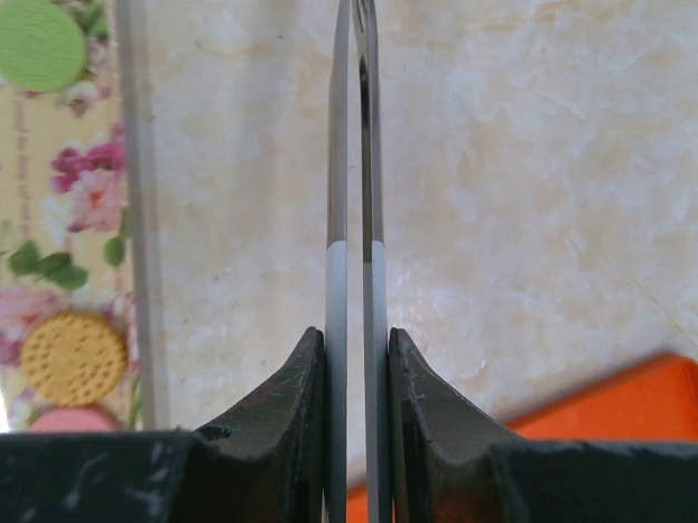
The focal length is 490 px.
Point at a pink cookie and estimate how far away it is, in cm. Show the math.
Location: (66, 419)
Endpoints: (37, 419), (112, 419)
Apparent size = 112 − 37 = 75 px
Real size ≈ 3.8 cm
Depth = focal length × real size ÷ apparent size = 490 × 3.8 ÷ 75 = 24.8 cm
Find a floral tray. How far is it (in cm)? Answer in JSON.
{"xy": [14, 185], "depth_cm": 24.2}
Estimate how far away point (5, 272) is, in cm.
24.4
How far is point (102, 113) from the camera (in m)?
0.246
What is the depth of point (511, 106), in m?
0.292
